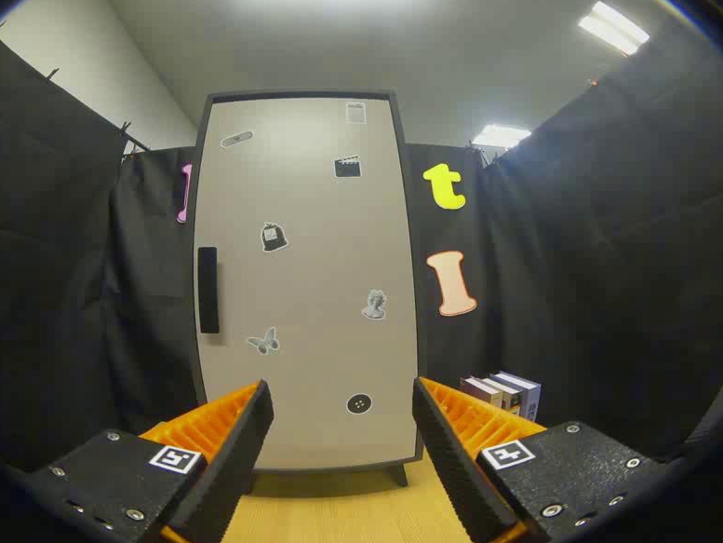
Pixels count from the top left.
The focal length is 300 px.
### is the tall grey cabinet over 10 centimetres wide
yes

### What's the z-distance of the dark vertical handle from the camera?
41.6 centimetres

